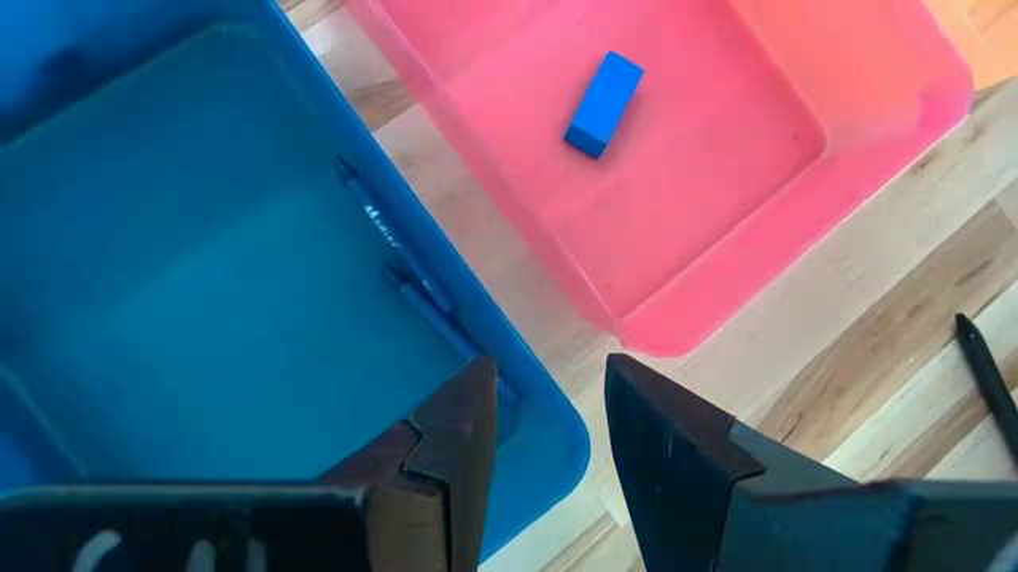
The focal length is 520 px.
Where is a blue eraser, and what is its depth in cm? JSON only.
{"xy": [603, 105], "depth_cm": 24.7}
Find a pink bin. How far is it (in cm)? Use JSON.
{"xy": [764, 143], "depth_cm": 26.9}
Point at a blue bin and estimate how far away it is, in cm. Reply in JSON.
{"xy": [207, 269], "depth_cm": 22.7}
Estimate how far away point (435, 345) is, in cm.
23.8
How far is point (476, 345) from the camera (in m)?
0.238
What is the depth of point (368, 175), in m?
0.224
